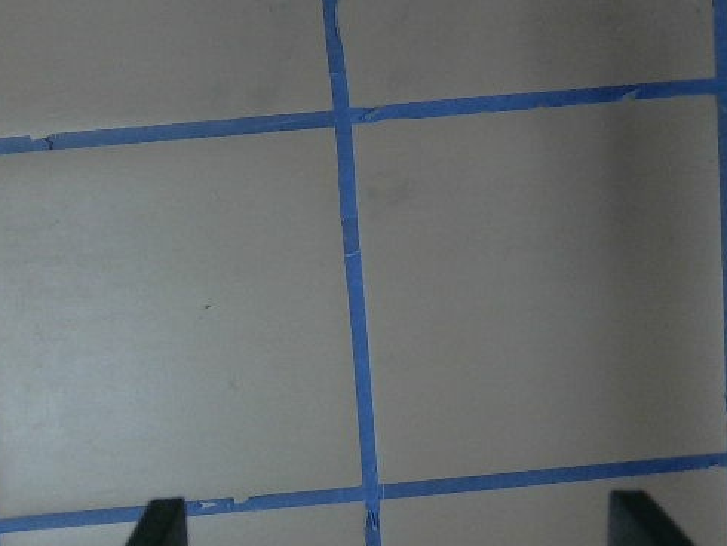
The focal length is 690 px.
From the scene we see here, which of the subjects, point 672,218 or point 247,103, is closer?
point 247,103

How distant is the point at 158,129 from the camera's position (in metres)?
0.415

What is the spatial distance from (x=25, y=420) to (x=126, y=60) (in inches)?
9.27

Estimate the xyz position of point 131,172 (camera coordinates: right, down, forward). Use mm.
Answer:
(-142, -61, 417)

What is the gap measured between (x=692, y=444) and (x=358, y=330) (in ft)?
0.775

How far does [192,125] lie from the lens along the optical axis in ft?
1.363

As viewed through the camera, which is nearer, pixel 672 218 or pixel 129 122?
pixel 129 122

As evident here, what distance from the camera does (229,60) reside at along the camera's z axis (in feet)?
1.348

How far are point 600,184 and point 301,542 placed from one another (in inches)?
11.87

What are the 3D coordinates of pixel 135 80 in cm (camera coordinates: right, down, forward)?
(-13.7, -11.6, 40.9)

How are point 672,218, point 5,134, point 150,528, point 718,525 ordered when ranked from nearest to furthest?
1. point 150,528
2. point 5,134
3. point 672,218
4. point 718,525

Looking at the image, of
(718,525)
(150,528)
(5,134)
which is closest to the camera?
(150,528)

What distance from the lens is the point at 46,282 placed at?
0.423 metres

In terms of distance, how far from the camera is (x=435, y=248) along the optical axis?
17.16 inches

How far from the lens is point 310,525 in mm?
457

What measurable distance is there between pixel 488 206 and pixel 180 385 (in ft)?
0.741

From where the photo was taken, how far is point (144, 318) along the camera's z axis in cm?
43.1

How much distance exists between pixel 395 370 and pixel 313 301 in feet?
0.226

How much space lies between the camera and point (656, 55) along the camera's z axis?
0.427m

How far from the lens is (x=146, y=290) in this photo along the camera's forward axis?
1.404ft

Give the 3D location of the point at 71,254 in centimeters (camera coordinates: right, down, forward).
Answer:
(-18.1, -1.2, 42.2)

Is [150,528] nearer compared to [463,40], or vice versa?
[150,528]

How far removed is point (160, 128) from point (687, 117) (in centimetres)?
32.5
